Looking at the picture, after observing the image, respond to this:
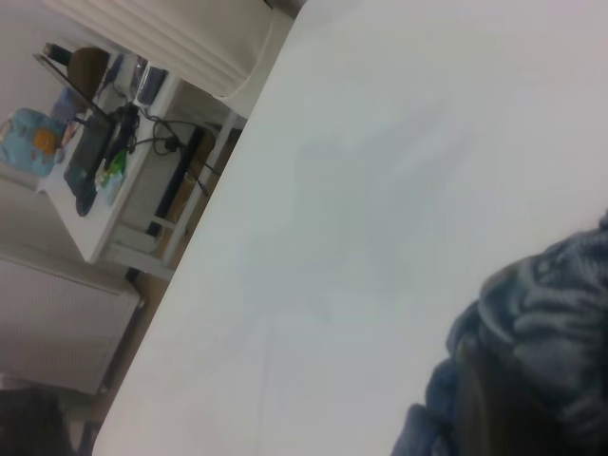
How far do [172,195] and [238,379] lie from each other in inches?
98.55

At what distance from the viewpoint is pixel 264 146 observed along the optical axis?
585 mm

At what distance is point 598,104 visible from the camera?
0.965ft

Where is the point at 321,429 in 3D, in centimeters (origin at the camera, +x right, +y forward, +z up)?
(1.4, 36.8, -12.4)

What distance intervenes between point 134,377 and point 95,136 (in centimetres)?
123.9

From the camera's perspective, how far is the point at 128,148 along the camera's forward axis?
146.0 cm

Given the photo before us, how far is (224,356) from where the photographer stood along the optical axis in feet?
1.63

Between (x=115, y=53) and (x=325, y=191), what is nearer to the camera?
(x=325, y=191)

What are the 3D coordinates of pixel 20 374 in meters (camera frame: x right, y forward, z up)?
(-1.260, 2.639, -0.638)

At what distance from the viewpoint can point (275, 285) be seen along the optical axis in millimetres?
472

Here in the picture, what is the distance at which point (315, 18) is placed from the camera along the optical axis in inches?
23.71

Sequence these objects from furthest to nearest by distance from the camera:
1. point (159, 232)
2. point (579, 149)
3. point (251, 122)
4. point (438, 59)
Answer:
1. point (159, 232)
2. point (251, 122)
3. point (438, 59)
4. point (579, 149)

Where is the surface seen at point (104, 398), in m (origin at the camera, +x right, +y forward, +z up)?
(-0.942, 2.817, -0.797)

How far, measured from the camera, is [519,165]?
317 mm

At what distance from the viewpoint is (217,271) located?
56.8 centimetres

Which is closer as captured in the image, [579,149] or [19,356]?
[579,149]

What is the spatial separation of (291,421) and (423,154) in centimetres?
20.1

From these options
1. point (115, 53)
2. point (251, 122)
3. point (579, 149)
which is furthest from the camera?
point (115, 53)

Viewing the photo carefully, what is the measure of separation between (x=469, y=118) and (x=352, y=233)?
111 mm

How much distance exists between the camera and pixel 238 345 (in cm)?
48.5

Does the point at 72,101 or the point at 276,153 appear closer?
the point at 276,153

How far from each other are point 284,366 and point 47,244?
8.188ft

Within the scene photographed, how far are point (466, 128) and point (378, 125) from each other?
0.09m
